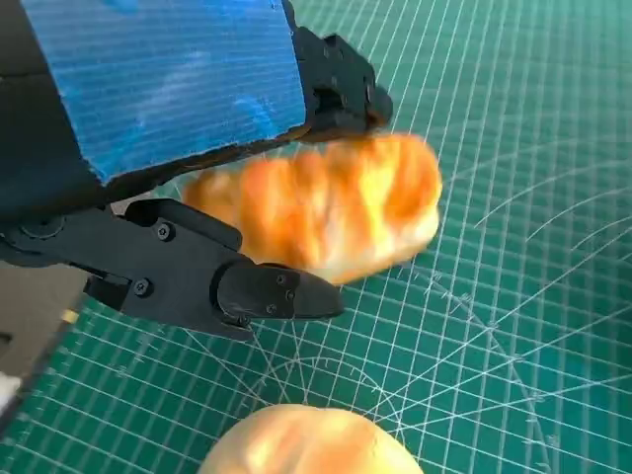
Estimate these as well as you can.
Question: how far away is pixel (400, 311) from the camera in this shot
Measure in metres. Roughly is fine.
Answer: 0.18

Question: how far away is pixel (263, 425) from the camera in this shot
Measure in metres. Roughly is fine.
Answer: 0.13

Question: how far away is pixel (293, 350) from the camera in this shot
Measure in metres. Roughly is fine.
Answer: 0.17

Question: how far away is pixel (503, 333) from the camera in this shot
Measure in metres. Roughly is fine.
Answer: 0.17

Question: how far away is pixel (397, 301) from the camera in this shot
Measure in metres. Roughly is fine.
Answer: 0.18

Question: how far away is pixel (409, 404) from the camera in this shot
Measure in metres. Roughly is fine.
Answer: 0.16

Question: Depth to pixel (628, 259), please. Measure in metres. Roughly is fine.
Answer: 0.18

